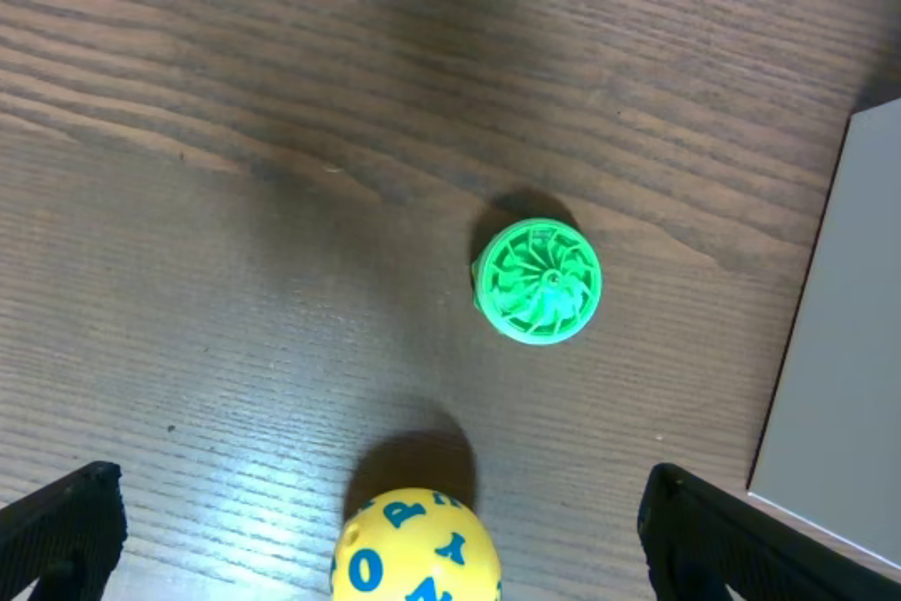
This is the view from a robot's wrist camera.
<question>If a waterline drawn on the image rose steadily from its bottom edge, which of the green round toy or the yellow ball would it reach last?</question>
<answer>The green round toy</answer>
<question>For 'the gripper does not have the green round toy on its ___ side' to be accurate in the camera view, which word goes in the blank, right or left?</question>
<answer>Left</answer>
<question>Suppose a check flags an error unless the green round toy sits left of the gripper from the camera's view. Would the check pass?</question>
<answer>No</answer>
